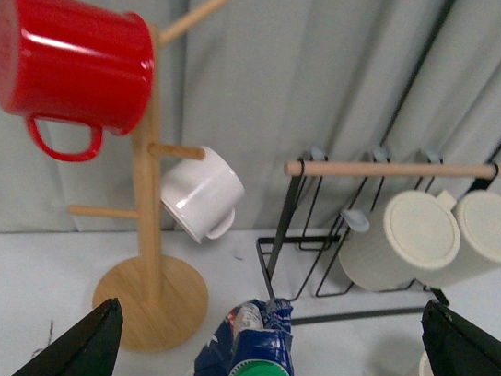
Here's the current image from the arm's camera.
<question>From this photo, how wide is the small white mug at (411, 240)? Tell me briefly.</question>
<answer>Best guess: 7.0 cm.</answer>
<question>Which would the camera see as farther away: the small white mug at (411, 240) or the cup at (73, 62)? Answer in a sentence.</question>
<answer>The small white mug is further away.</answer>
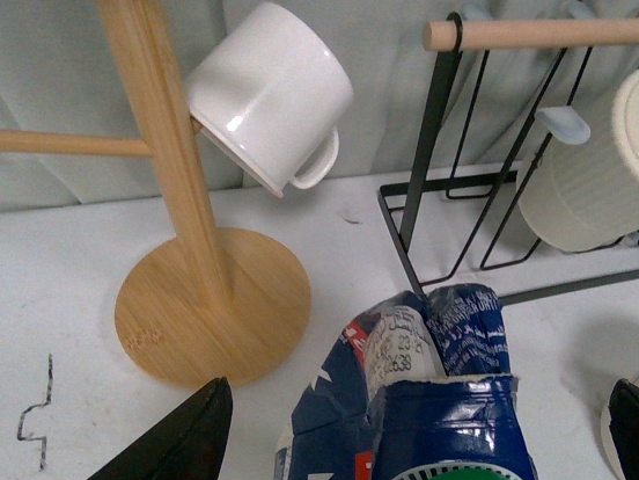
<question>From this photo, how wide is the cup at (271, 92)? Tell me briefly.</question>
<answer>Best guess: 8.8 cm.</answer>
